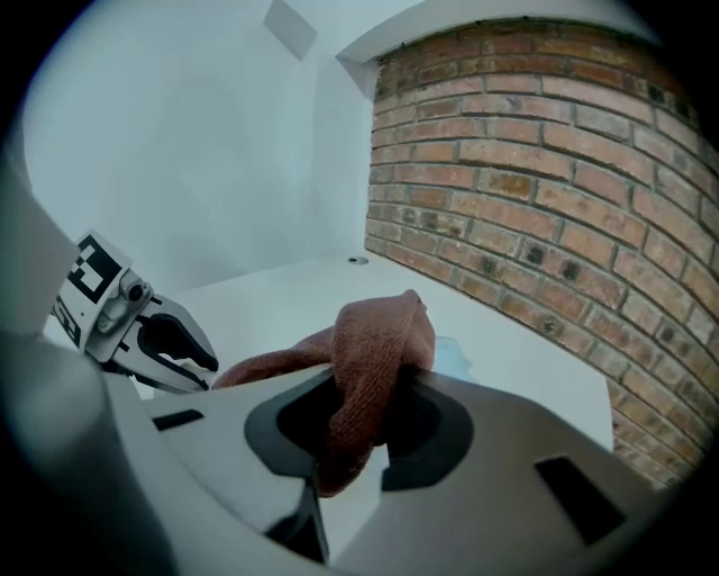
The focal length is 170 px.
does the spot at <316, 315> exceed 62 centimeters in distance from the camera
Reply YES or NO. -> NO
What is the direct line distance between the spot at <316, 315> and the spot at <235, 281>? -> Approximately 26.9 centimeters.
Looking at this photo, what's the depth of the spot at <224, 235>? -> The camera is 37.5 centimeters from the spot at <224, 235>.
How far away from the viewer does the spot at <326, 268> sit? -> Roughly 48.2 centimeters.
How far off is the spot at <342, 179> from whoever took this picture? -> The spot at <342, 179> sits about 49.3 centimeters away.
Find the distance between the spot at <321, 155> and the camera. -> Estimated at 42.6 centimeters.
